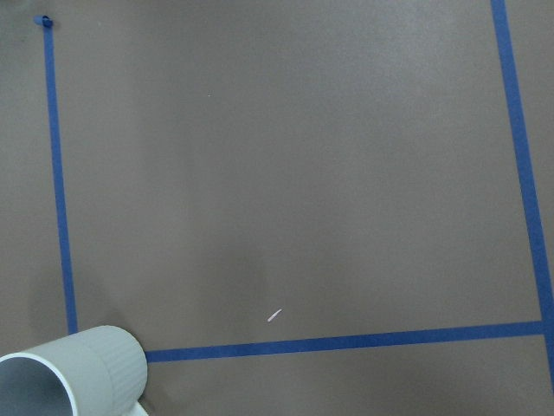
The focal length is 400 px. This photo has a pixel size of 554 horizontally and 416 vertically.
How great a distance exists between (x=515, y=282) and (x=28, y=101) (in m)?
0.454

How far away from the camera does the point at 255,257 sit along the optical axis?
1.098 feet

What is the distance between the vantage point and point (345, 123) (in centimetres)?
32.6

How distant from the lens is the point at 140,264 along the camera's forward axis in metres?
0.354

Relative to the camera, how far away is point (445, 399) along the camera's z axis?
0.987ft

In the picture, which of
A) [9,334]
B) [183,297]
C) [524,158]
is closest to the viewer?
[524,158]

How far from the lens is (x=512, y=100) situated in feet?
0.995

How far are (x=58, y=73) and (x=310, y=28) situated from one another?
0.241 metres

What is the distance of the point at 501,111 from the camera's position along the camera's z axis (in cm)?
30.4

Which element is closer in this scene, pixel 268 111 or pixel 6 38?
pixel 268 111

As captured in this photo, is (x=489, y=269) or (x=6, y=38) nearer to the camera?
(x=489, y=269)

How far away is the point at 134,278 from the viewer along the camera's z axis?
354 millimetres

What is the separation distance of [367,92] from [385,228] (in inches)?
4.36

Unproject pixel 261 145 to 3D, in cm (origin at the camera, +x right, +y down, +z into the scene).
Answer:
(-1.4, -5.2, 33.9)

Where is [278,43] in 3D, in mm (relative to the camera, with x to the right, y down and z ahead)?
(0, -139, 341)

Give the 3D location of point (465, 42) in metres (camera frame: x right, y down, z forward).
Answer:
(0.146, -0.128, 0.312)

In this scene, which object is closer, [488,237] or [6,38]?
[488,237]

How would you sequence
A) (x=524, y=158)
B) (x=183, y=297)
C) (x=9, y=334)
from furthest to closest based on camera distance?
1. (x=9, y=334)
2. (x=183, y=297)
3. (x=524, y=158)

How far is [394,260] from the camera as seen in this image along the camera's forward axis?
0.313m

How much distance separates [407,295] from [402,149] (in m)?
0.114

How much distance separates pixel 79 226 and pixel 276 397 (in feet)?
0.757

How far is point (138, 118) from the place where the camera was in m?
0.362

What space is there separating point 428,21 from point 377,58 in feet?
0.157
